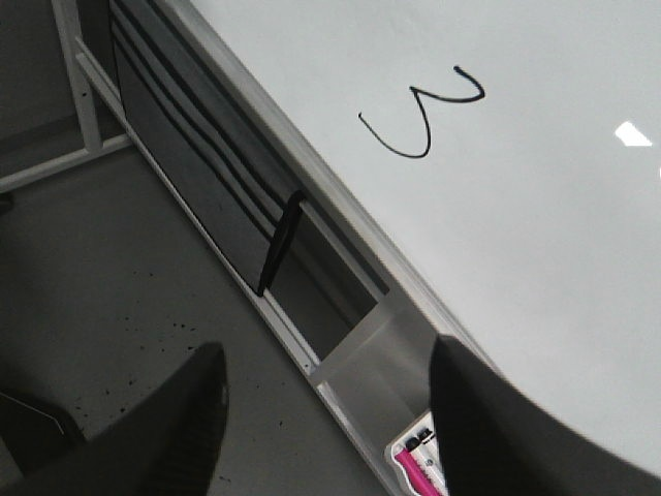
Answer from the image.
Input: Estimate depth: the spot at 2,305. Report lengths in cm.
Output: approximately 104.6 centimeters
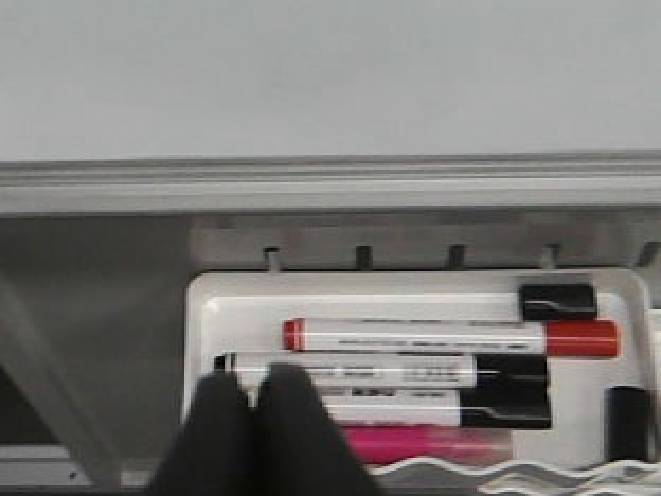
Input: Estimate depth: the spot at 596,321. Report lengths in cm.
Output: approximately 45.4 centimeters
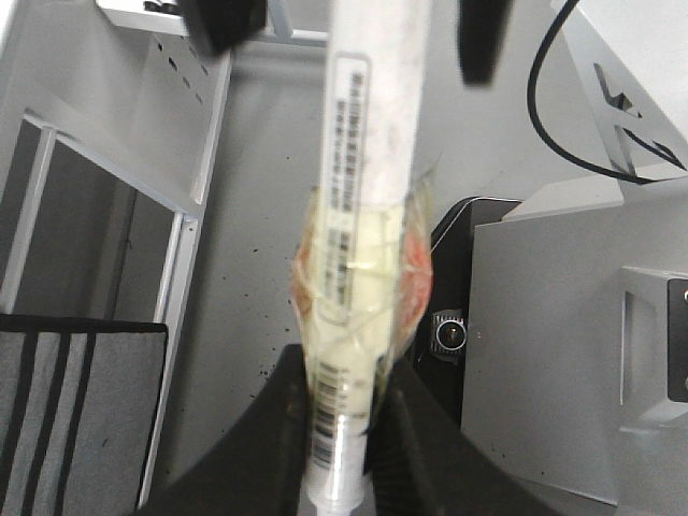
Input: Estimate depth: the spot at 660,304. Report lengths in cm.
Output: approximately 31.3 centimeters
